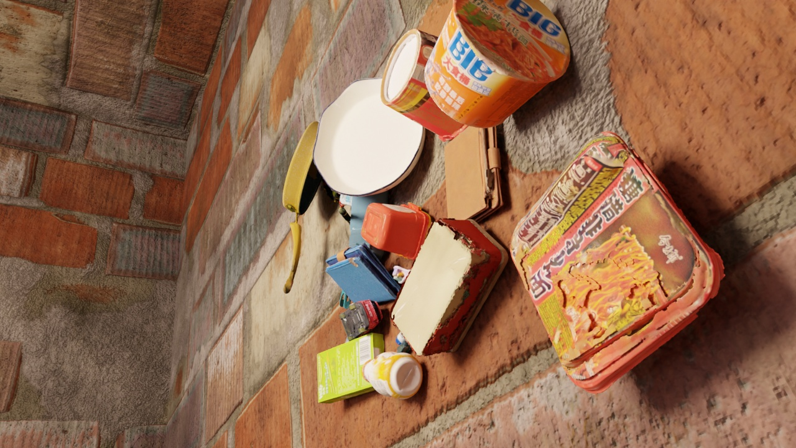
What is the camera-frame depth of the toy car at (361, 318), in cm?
94.0
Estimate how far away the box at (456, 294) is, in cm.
71.0
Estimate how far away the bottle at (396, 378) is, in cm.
82.0
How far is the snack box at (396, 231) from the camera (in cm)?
86.2
